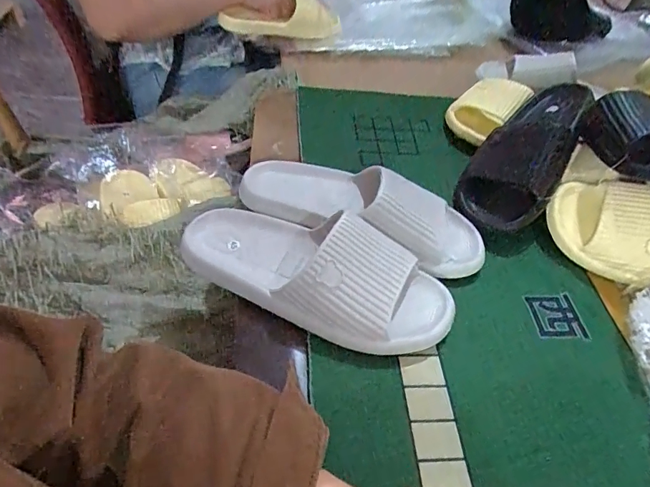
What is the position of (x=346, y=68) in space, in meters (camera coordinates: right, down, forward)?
(0.043, -0.345, 0.888)

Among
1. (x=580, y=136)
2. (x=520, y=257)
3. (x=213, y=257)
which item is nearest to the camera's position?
(x=213, y=257)

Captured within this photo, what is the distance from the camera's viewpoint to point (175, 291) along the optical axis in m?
0.58

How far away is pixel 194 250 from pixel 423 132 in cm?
40.6

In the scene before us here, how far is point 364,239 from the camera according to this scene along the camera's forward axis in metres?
0.43

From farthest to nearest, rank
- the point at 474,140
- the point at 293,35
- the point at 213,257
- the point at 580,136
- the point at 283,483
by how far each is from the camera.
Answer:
the point at 293,35, the point at 474,140, the point at 580,136, the point at 213,257, the point at 283,483

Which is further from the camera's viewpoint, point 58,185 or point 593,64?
point 593,64

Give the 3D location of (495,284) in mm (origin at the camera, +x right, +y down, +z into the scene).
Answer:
(188, 45, 496)

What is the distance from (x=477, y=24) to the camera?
3.496ft

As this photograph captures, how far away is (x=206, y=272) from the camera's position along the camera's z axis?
1.528 feet

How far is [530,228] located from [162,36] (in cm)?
75.8

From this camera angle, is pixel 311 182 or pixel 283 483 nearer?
pixel 283 483

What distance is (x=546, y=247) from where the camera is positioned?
0.53 metres

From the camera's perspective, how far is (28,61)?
202.7cm

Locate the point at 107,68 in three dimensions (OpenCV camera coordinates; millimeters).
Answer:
(-471, -380, 978)

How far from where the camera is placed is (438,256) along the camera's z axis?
0.49 meters

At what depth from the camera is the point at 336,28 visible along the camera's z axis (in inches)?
35.46

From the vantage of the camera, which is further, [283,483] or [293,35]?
[293,35]

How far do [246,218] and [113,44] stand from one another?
2.131ft

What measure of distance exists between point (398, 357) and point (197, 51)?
2.865ft

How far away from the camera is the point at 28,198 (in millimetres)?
755

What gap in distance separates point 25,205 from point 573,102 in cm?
86.1

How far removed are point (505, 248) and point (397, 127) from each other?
0.26m
